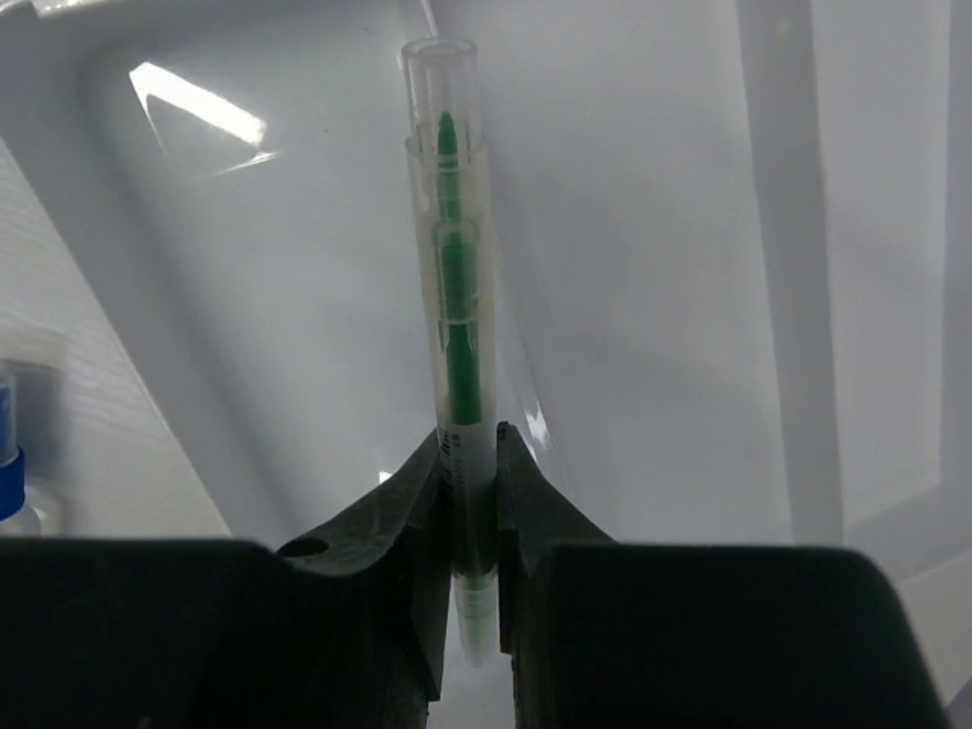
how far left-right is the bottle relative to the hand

The side offset from the fingertips to the bottle works out to 135 millimetres left.

